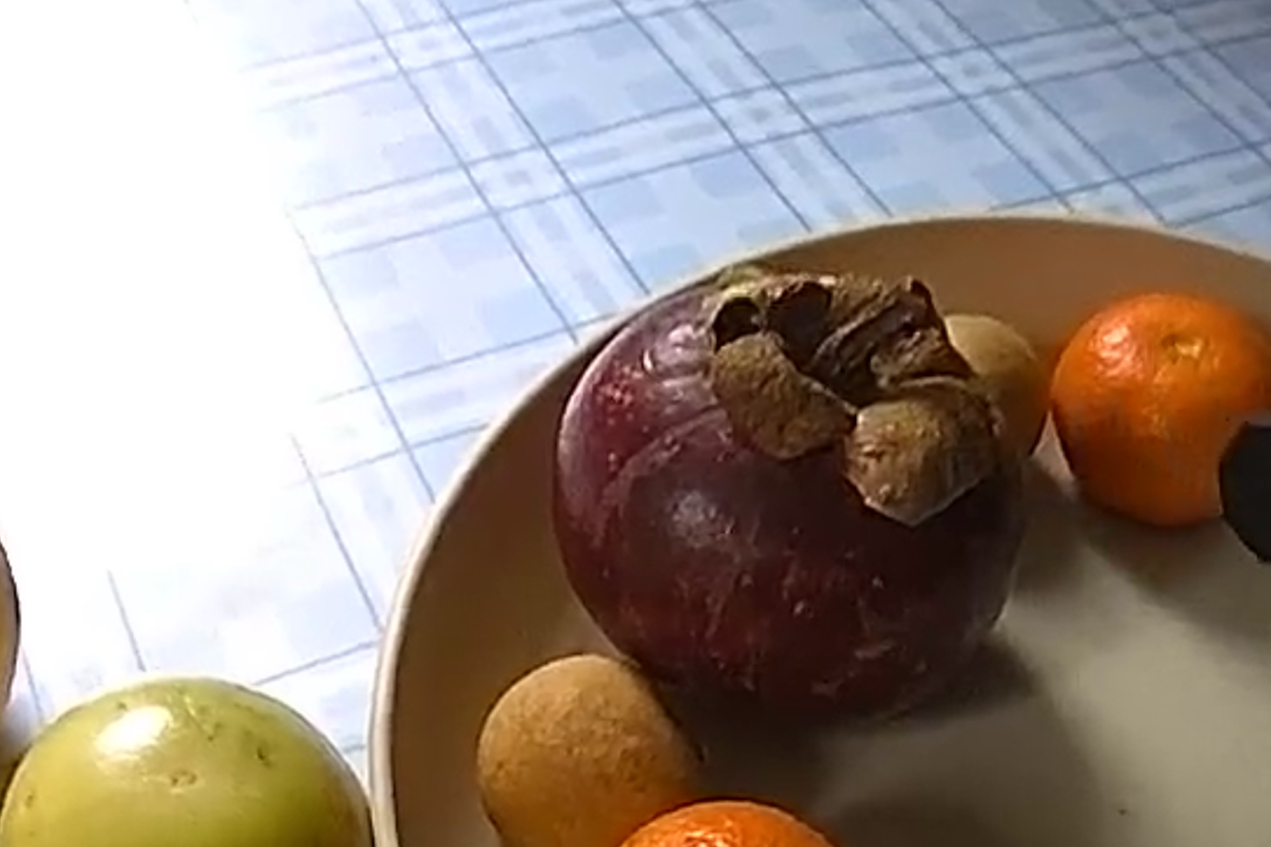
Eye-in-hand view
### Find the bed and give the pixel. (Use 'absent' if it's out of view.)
absent

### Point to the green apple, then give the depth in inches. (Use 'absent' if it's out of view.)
<186, 845>, 7.2 inches

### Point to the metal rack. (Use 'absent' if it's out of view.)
absent

